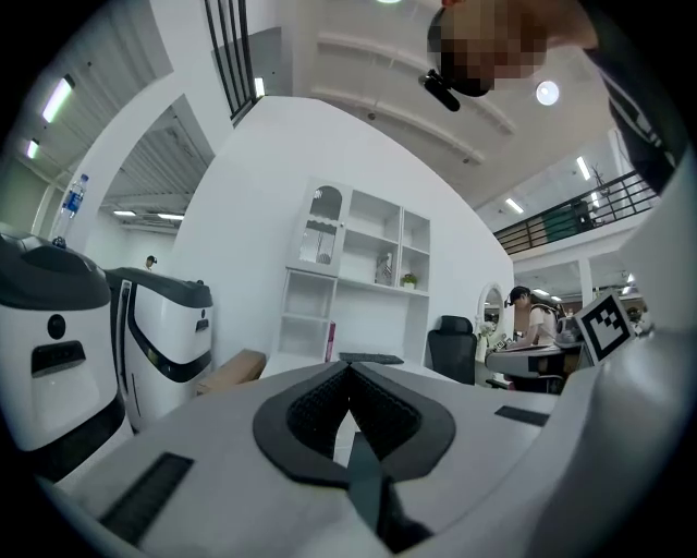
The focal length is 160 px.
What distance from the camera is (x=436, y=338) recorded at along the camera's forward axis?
4.683ft

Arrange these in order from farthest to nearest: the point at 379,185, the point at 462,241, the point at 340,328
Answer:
the point at 462,241 > the point at 379,185 > the point at 340,328

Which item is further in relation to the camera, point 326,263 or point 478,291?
point 478,291

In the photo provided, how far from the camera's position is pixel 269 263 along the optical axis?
4.073 ft

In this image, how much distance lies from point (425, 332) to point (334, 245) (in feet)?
3.071

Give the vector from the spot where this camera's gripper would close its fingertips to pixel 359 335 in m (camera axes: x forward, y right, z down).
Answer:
(1.187, 0.063, 0.419)

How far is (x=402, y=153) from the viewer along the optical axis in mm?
1850

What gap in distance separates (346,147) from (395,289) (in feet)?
5.618

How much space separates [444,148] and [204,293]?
683.0 centimetres

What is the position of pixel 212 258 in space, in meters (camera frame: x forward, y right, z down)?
(1.134, -1.155, -0.155)

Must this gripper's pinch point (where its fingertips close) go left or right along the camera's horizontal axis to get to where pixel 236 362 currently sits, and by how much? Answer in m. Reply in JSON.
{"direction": "left", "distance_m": 0.703}

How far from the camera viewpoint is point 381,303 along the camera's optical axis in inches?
54.79

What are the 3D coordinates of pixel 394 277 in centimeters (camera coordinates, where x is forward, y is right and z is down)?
(116.1, 31.3, 0.0)

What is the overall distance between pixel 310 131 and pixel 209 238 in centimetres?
165.7

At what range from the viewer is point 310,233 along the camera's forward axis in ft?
3.342

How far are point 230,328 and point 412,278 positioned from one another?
5.051ft

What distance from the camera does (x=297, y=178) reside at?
1420 millimetres

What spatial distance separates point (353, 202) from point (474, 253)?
5.659ft

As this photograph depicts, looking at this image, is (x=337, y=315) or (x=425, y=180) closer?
(x=337, y=315)

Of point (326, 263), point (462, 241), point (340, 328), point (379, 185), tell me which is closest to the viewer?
point (326, 263)

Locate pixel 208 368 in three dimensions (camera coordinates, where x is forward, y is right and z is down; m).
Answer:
(0.828, -0.976, 0.628)

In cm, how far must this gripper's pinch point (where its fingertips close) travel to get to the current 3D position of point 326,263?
92.8

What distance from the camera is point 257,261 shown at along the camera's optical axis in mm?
1222

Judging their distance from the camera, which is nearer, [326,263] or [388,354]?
[326,263]

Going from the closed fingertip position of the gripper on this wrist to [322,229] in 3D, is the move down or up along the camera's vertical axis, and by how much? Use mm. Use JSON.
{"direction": "up", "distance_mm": 367}

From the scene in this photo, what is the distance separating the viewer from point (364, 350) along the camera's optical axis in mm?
1283

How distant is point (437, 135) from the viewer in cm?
384.4
